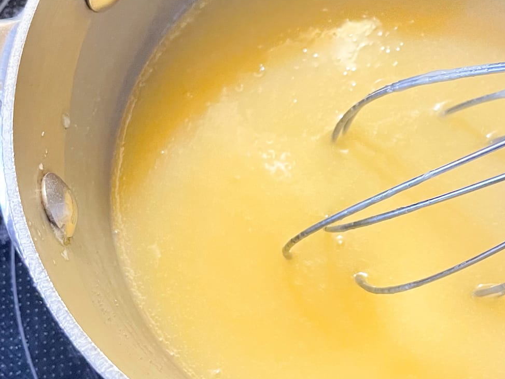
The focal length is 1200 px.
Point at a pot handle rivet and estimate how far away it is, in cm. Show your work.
Position in the image: (58, 206)
Opposite edges: (48, 171), (68, 241)
Span in the image = √((68 − 48)² + (241 − 171)²) = 73 px
True span ≈ 1.7 cm
Distance = focal length × true span ÷ span in the image = 1200 × 1.7 ÷ 73 = 27.9 cm
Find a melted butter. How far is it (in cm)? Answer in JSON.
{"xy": [286, 177], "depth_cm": 32.3}
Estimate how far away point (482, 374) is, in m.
0.302
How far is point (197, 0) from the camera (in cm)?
34.5
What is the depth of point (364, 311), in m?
0.308
